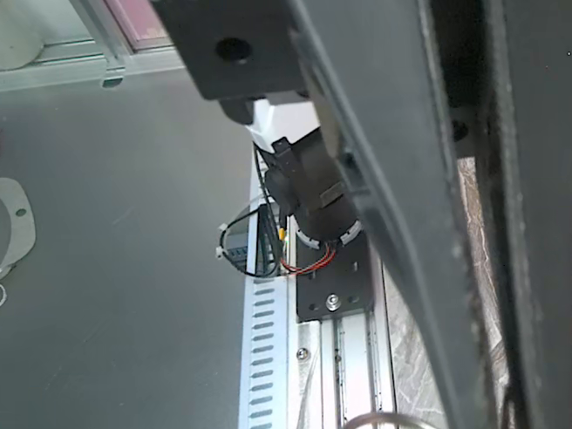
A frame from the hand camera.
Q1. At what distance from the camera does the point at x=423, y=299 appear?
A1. It's about 74 millimeters away.

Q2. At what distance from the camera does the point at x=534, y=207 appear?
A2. It's about 72 millimeters away.

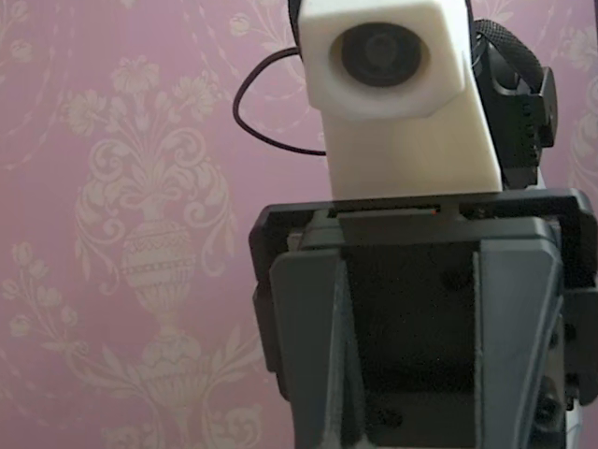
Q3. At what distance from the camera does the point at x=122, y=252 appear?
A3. It's about 725 millimeters away.

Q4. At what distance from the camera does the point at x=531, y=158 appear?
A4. It's about 285 millimeters away.

